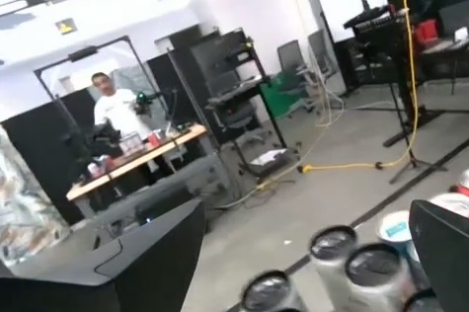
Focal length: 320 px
Would the silver can @ x=429, y=308 survive a crop that discards everything to the right of the gripper?
Answer:
no
Looking from the camera, on which side of the silver can @ x=429, y=308 would you fail to find the tall can @ x=269, y=293, left or right?
Answer:
right
